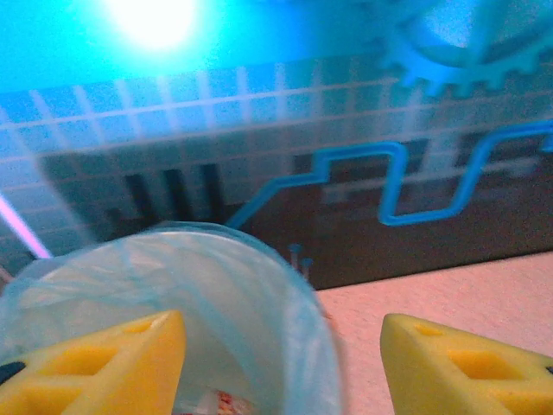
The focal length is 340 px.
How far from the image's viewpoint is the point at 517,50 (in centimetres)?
34.8

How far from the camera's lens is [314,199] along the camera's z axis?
449mm

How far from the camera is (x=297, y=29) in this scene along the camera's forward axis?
0.990 feet

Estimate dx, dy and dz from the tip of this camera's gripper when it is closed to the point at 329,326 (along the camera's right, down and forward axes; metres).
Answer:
(0.036, 0.049, 0.142)

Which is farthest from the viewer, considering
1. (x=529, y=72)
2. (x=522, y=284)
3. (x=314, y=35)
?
(x=522, y=284)

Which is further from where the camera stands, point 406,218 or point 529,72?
point 406,218

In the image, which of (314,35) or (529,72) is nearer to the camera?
(314,35)

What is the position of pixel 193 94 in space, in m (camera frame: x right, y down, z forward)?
(-0.080, -0.109, 0.327)

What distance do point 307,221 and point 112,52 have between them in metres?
0.30

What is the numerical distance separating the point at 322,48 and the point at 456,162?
0.823ft

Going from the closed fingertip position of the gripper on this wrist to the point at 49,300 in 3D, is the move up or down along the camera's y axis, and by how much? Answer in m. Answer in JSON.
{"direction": "down", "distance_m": 0.041}

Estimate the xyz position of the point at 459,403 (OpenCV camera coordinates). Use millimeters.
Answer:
(30, 32, 54)

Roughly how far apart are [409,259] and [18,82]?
0.57m

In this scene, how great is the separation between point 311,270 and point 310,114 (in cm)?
28.1

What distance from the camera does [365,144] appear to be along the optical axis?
401 millimetres

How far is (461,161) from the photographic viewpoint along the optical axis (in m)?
0.44

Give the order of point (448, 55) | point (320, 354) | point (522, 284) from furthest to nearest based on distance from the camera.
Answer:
point (522, 284), point (448, 55), point (320, 354)

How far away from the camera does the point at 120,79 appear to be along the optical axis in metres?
0.30

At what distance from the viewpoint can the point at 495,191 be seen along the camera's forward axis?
1.624ft

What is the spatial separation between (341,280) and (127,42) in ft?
1.55

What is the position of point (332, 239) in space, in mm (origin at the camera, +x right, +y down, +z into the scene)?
(84, 48, 510)

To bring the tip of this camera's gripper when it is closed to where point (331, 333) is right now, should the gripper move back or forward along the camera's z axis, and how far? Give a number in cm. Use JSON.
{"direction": "forward", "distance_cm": 13.8}

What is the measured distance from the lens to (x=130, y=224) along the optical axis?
426 millimetres

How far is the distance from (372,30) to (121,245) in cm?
30.1

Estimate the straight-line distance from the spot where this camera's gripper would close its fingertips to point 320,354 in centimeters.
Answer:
14.4

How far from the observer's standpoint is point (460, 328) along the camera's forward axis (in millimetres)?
534
